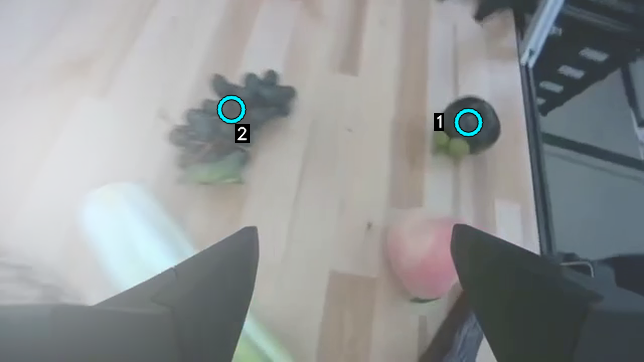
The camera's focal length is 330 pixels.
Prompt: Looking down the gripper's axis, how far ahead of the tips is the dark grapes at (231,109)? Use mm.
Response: 201 millimetres in the pointing direction.

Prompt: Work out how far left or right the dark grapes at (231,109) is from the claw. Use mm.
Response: Around 96 millimetres to the left.

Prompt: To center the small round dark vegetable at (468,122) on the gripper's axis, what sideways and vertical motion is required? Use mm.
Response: The offset is 138 millimetres to the right and 1 millimetre up.

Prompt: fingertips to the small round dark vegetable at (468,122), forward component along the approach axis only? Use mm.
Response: 243 millimetres along the approach axis.

